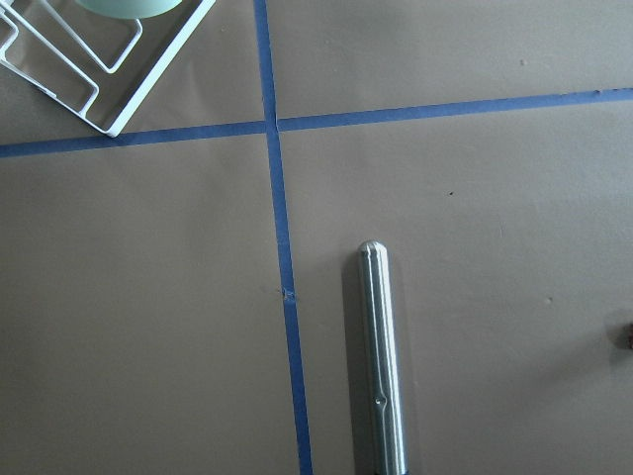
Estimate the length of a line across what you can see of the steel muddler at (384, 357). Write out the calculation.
Real span: about 2.1 cm
Edge pixels: (368, 359), (396, 357)
Span in pixels = sqrt((396 - 368)^2 + (359 - 357)^2) = 28 px
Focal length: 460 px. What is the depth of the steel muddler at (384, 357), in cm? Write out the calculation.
Depth = focal length * real span / span in pixels = 460 * 2.1 / 28 = 34.5 cm
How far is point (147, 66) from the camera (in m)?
0.36
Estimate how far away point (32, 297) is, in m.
0.35
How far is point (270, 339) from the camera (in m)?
0.36
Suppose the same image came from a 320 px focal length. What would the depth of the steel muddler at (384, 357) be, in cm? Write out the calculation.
Depth = focal length * real span / span in pixels = 320 * 2.1 / 28 = 24.0 cm
